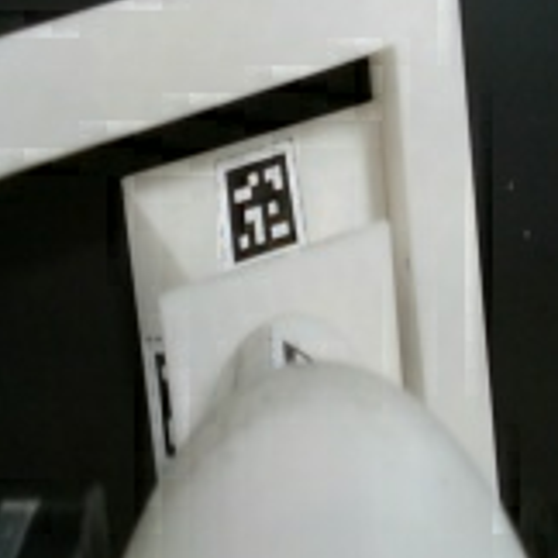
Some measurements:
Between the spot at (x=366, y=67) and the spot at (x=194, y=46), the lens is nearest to the spot at (x=194, y=46).
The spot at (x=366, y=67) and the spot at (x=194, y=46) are 2.5 inches apart.
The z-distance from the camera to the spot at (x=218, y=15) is 5.9 inches.
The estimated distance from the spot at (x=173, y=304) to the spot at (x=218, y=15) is 2.0 inches.
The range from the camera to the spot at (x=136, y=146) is 7.1 inches.
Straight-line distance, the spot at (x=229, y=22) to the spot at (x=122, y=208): 2.2 inches.
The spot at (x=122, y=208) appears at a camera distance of 7.2 inches.
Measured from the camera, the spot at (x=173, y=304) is 5.0 inches away.
